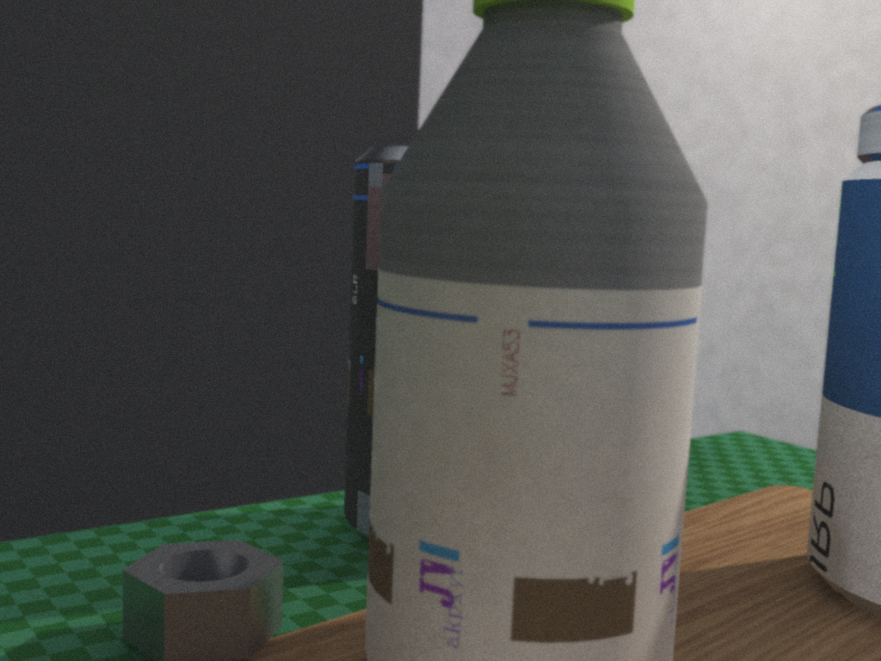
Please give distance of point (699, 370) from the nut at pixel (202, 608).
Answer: about 2.950 m
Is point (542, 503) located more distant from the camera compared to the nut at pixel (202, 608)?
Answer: no
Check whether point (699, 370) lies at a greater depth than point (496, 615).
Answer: yes
